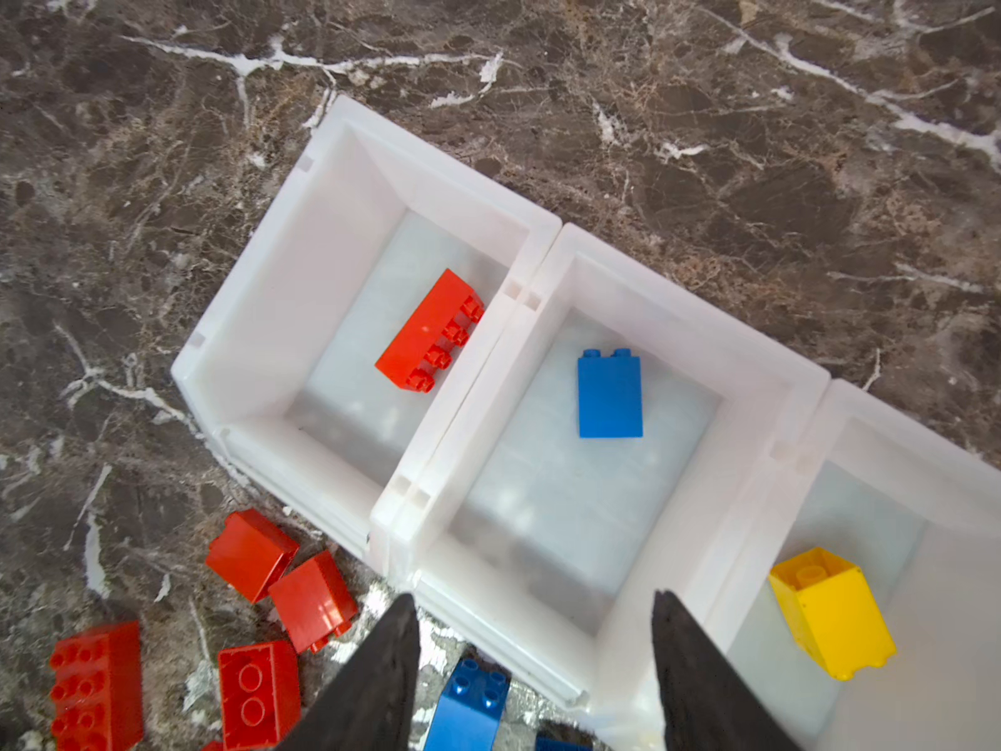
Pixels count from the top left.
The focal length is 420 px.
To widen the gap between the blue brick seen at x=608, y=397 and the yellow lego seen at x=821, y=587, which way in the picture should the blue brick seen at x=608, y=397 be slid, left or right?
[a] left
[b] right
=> a
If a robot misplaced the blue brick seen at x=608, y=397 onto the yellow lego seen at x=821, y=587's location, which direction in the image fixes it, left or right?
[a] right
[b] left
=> b
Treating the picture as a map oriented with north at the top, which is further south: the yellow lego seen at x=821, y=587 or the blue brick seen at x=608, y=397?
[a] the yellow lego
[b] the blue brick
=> a
